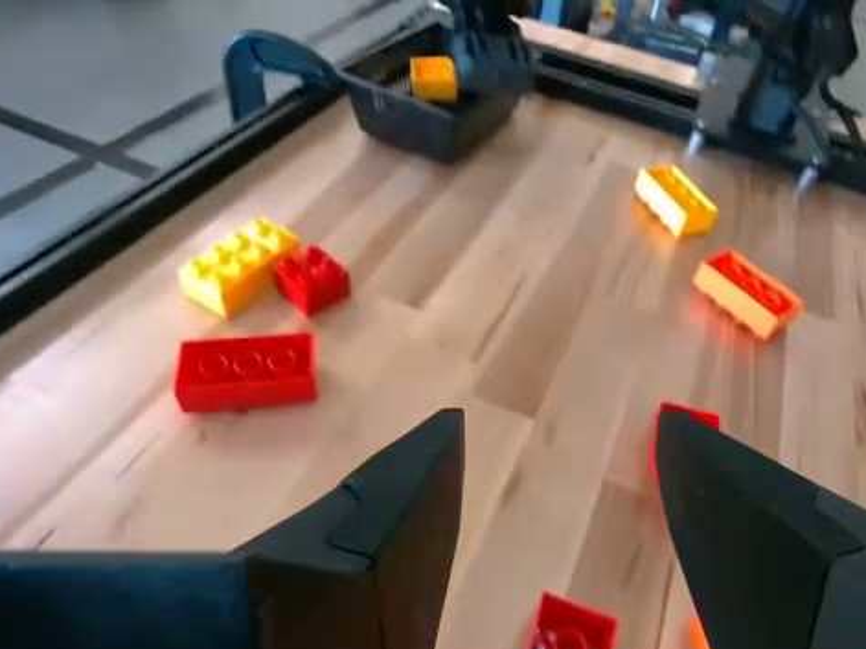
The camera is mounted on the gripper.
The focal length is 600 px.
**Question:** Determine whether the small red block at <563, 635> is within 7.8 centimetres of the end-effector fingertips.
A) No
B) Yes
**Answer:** A) No

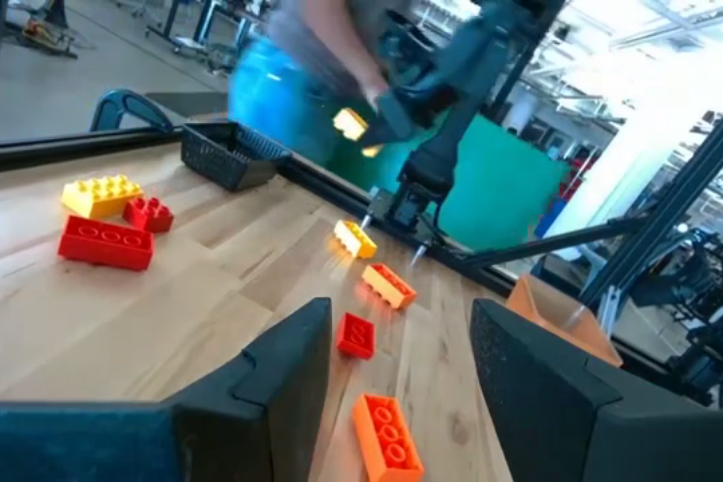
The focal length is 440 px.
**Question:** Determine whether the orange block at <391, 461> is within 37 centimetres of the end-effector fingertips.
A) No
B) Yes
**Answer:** B) Yes

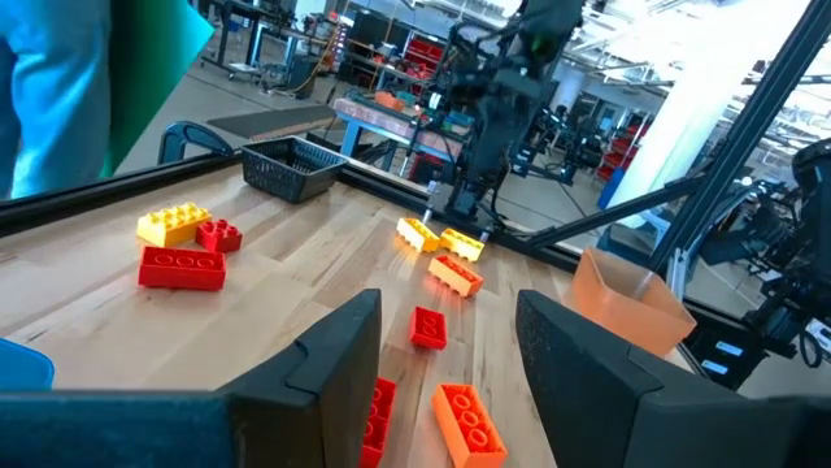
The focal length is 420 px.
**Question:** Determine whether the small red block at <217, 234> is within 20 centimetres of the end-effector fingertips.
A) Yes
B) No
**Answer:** B) No

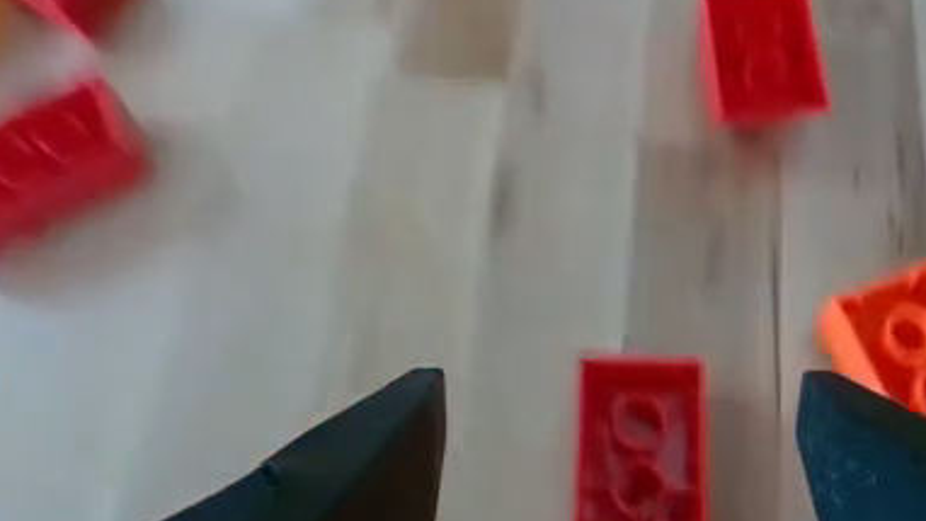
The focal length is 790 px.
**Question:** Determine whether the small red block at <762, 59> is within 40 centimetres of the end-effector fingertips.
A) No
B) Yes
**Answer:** B) Yes

